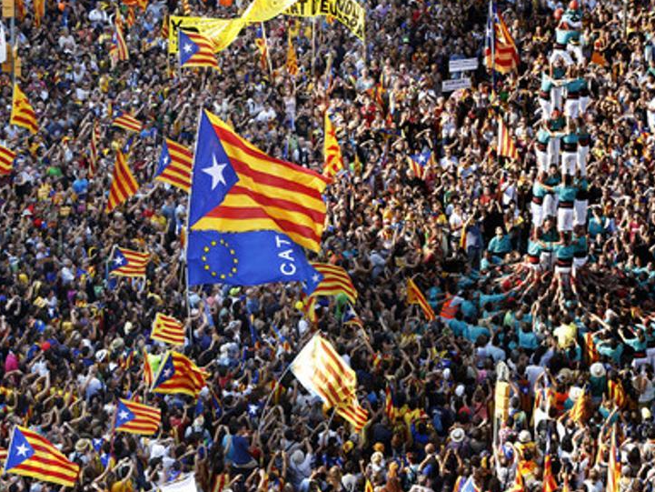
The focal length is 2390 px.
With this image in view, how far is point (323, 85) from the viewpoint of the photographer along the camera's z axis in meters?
47.5

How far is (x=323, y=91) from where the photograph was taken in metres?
47.3

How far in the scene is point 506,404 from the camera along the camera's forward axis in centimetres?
3082

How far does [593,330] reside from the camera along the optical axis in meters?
34.4

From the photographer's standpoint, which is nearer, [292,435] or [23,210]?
[292,435]

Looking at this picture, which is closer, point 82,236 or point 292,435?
point 292,435

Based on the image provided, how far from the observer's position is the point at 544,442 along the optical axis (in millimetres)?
30329

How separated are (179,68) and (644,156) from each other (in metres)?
12.5

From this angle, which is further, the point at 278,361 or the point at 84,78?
the point at 84,78

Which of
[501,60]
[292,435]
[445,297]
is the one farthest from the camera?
[501,60]

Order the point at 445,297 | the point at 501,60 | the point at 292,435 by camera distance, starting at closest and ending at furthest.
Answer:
the point at 292,435
the point at 445,297
the point at 501,60

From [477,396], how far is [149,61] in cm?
2004

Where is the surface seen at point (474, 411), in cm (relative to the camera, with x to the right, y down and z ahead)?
(196, 221, 3192)

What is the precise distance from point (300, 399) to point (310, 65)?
56.5ft

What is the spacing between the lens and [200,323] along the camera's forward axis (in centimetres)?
3576

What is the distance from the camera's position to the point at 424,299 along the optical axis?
35779 mm

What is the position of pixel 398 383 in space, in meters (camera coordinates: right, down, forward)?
(0.96, 1.86, 32.47)

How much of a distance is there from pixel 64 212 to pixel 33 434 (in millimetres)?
12773

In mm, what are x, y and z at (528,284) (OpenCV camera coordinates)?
(3054, 580, 36353)

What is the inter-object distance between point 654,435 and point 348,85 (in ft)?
62.1

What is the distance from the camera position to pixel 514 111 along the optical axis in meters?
43.9

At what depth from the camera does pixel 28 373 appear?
35305 millimetres

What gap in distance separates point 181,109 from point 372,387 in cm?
1594
